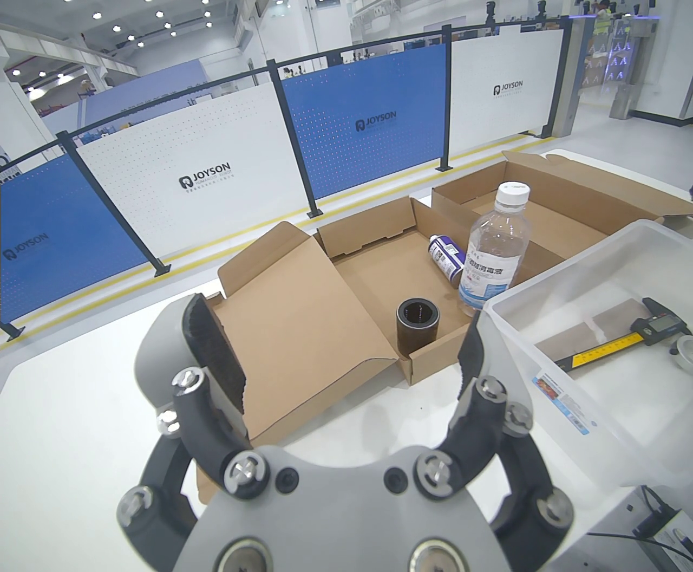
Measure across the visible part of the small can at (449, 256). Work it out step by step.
True span ≈ 4.3 cm
Edges: (438, 266), (460, 249)
Apparent span = sqrt((460 - 438)^2 + (266 - 249)^2) = 28 px
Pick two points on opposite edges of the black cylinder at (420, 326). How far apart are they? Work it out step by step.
True span ≈ 4.7 cm
Edges: (396, 328), (437, 326)
Apparent span = sqrt((437 - 396)^2 + (328 - 326)^2) = 41 px
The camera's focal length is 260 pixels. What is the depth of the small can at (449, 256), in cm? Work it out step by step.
Distance = focal length * true span / apparent span = 260 * 4.3 / 28 = 39.9 cm
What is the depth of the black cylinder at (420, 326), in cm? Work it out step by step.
Distance = focal length * true span / apparent span = 260 * 4.7 / 41 = 29.8 cm
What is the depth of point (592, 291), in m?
0.366
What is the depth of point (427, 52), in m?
2.006
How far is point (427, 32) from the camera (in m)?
1.987
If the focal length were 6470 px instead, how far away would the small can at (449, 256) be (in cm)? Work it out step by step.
Distance = focal length * true span / apparent span = 6470 * 4.3 / 28 = 993.6 cm
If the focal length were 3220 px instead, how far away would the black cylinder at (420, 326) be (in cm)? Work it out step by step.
Distance = focal length * true span / apparent span = 3220 * 4.7 / 41 = 369.1 cm
